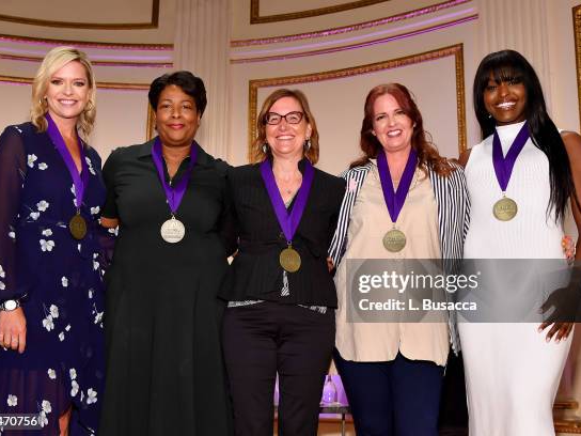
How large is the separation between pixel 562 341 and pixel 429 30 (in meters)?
3.40

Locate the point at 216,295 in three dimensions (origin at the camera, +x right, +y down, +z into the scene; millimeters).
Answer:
(-297, 310, 2782)

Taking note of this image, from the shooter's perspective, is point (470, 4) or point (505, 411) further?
point (470, 4)

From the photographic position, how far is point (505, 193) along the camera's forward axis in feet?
9.02

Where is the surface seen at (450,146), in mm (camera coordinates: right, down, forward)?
(1187, -528, 5174)

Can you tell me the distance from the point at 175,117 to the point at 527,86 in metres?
1.47

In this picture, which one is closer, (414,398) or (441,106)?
(414,398)

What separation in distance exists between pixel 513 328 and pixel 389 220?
610 millimetres

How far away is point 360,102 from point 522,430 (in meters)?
3.59

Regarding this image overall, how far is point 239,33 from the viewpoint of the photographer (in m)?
6.12

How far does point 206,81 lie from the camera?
5993 mm

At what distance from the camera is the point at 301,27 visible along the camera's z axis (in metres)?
5.93

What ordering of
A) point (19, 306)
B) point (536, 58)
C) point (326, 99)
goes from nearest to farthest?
point (19, 306)
point (536, 58)
point (326, 99)

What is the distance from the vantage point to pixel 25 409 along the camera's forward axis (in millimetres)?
2410

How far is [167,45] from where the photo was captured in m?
6.19

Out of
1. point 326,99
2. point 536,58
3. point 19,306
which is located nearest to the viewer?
point 19,306

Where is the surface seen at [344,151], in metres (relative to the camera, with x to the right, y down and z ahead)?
(0.44, -0.55, 5.68)

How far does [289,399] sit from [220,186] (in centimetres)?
94

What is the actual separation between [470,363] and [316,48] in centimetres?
377

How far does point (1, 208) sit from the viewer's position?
2468mm

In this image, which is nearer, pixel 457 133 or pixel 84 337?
pixel 84 337

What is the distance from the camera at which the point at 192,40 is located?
6.08 m

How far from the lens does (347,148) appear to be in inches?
223
